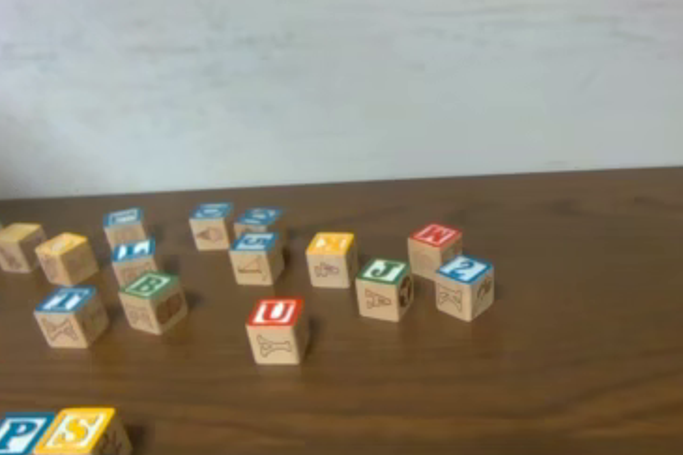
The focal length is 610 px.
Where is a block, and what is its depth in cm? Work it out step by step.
Location: (277, 324)
Endpoints: (277, 300), (277, 364)
Apparent size = 364 - 300 = 64 px
Physical size ~ 4.0 cm
Distance from the camera = focal length * physical size / apparent size = 610 * 4.0 / 64 = 38.1 cm
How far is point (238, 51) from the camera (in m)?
0.563
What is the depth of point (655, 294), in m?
0.423
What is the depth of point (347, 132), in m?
0.600
